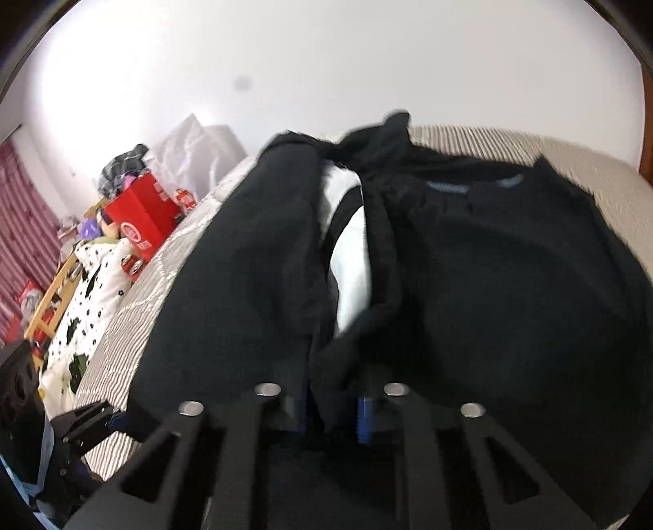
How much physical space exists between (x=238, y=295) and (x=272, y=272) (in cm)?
2.8

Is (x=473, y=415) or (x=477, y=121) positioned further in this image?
(x=477, y=121)

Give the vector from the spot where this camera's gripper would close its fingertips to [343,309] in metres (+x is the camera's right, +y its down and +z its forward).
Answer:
(0.004, -0.019, 0.005)

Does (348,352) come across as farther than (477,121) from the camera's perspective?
No

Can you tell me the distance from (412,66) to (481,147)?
0.601 feet

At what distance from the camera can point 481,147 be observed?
28.8 cm

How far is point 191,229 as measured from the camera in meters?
0.35

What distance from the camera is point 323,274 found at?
150 mm

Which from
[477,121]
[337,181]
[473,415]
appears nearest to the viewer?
[473,415]

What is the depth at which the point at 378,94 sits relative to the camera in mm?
363

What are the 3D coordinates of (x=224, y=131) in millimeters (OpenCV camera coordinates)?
(-278, -366, 516)

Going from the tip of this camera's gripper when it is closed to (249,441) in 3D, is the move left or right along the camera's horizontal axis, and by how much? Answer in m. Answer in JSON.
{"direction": "left", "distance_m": 0.024}

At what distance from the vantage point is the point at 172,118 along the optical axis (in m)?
0.50

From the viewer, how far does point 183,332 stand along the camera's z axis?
15.1cm

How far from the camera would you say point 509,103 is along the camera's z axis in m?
0.28

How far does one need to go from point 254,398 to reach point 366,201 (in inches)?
5.87

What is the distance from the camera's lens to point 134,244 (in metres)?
0.62

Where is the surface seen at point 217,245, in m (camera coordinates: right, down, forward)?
(-0.093, -0.025, 0.184)

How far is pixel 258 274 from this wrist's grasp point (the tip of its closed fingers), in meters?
0.07

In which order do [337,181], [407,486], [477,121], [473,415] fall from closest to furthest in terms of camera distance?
[407,486], [473,415], [337,181], [477,121]

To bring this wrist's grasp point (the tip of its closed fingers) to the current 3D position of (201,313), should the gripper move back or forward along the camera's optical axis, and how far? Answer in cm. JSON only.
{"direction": "forward", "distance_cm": 2.7}

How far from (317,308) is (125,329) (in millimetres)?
294

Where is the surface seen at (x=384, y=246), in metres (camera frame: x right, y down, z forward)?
(0.030, -0.018, 0.151)

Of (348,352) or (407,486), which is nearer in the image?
(407,486)

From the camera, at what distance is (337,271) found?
150mm

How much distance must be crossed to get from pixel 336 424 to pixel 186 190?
0.65 meters

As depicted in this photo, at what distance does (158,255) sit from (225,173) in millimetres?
322
